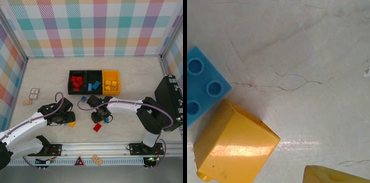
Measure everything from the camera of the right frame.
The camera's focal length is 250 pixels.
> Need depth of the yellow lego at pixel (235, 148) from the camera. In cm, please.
Around 13 cm.
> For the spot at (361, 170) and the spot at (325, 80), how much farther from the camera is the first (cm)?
Around 3 cm.
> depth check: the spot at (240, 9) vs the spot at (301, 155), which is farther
The spot at (301, 155).
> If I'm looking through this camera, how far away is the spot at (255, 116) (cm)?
Around 17 cm.
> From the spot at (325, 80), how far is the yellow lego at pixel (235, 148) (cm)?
Around 8 cm.
